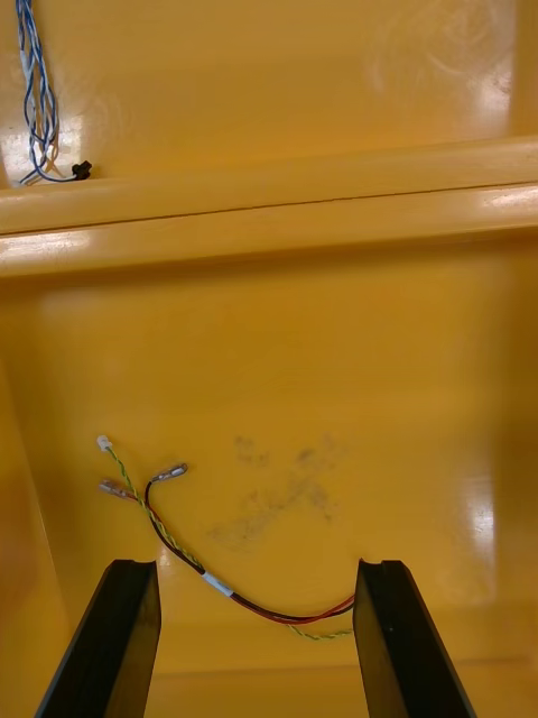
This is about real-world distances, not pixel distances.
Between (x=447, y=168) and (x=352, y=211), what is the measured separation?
0.116 feet

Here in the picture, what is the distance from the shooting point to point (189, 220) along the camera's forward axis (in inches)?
6.26

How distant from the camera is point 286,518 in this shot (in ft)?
0.85

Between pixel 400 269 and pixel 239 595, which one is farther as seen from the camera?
pixel 239 595

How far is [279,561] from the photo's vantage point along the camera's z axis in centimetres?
26.7

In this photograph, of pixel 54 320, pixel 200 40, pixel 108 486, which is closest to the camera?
pixel 200 40

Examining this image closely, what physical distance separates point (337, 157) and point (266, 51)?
0.287 feet

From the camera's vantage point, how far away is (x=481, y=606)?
273 mm

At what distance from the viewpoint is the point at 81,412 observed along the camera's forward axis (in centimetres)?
24.5

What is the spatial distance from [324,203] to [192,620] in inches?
10.32

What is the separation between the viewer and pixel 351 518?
0.848ft

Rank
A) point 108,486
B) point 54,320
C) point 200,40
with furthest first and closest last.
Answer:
point 108,486 → point 54,320 → point 200,40

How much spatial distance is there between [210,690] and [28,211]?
11.77 inches

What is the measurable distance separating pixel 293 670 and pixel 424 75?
0.35 metres

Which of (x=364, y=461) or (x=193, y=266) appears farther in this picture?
(x=364, y=461)

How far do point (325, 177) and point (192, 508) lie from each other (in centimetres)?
19.4

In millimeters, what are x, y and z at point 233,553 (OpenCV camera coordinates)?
(-16, 117, 266)

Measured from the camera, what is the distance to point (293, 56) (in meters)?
0.20

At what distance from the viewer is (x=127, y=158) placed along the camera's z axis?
0.21 m

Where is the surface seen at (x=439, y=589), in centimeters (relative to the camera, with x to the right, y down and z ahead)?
(11.1, 14.2, 27.0)

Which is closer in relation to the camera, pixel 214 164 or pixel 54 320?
pixel 214 164

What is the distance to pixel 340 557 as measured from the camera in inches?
10.43

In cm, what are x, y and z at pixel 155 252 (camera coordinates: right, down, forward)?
(-3.8, -3.9, 16.3)
